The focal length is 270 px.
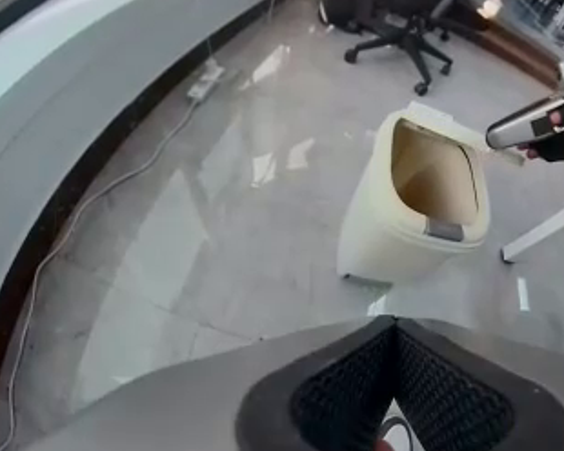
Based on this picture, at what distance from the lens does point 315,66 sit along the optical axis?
1096mm

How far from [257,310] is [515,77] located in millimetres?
2359

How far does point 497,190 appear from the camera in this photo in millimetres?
878

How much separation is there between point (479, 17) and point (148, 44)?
50.78 inches

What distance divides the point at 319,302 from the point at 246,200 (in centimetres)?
33.9

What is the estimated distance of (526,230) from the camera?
79.9 centimetres

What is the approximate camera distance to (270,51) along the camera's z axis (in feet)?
3.658

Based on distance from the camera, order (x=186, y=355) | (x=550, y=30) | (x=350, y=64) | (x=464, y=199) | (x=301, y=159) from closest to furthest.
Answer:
(x=464, y=199), (x=186, y=355), (x=301, y=159), (x=350, y=64), (x=550, y=30)

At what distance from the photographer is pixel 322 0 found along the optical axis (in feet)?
3.882

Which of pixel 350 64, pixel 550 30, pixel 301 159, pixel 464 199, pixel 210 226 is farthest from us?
pixel 550 30

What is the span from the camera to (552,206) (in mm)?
855

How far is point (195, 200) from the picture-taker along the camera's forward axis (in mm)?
791

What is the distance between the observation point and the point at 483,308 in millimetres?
678

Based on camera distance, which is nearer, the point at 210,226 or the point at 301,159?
the point at 210,226

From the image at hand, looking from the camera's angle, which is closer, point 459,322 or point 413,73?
point 459,322

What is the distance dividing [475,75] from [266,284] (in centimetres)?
175.2

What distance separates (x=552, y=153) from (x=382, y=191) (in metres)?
0.243

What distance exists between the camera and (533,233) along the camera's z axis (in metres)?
0.606

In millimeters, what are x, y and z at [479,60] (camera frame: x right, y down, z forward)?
(1354, -1206, 1396)

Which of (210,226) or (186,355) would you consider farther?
(210,226)

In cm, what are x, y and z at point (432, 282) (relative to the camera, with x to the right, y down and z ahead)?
(42.1, 18.2, 71.6)

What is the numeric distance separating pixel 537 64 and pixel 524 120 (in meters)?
2.607

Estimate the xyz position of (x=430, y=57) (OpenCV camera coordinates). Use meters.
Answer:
(0.836, -1.030, 1.291)
